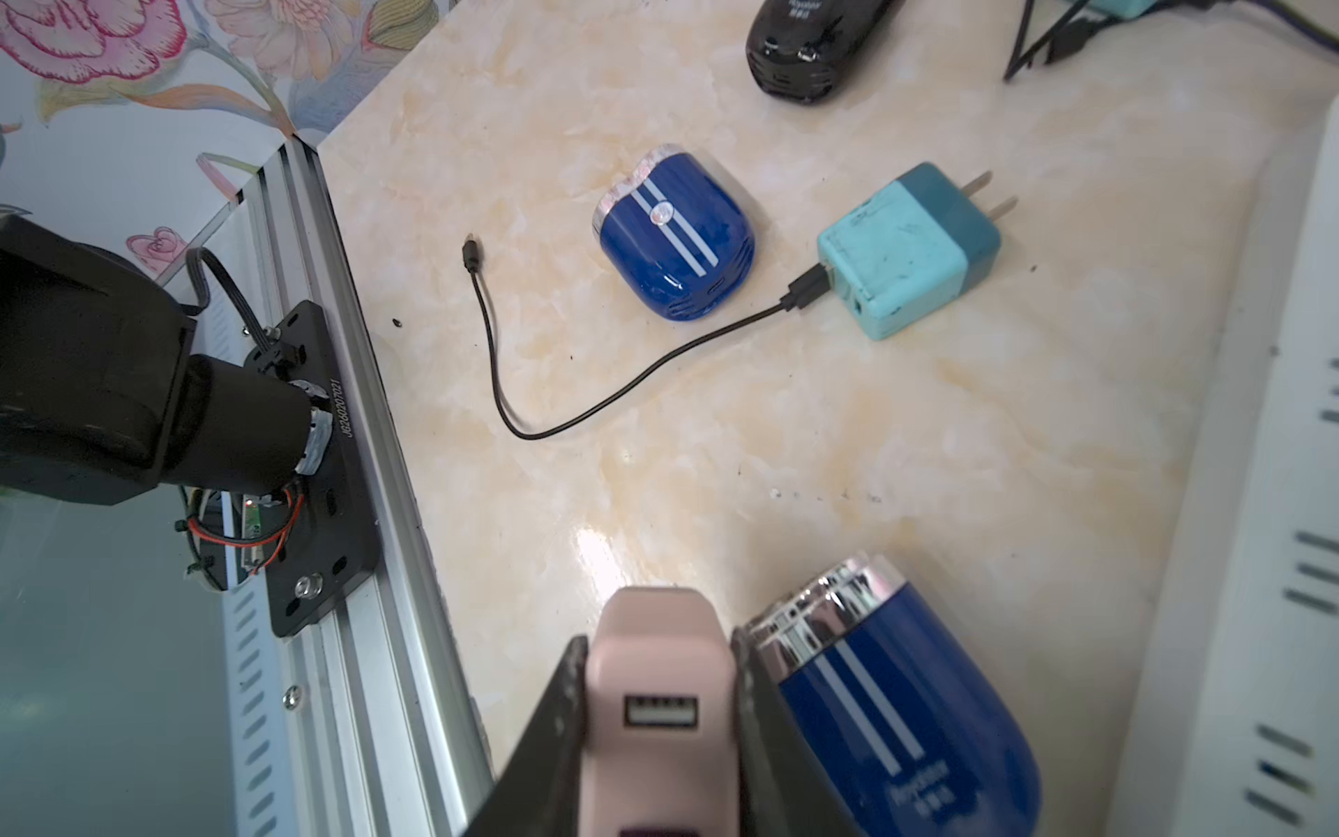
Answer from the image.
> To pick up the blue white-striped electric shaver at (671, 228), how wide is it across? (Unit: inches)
2.6
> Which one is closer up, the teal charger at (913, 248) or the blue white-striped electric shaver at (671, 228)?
teal charger
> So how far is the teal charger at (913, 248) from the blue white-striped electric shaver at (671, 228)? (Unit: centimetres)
8.9
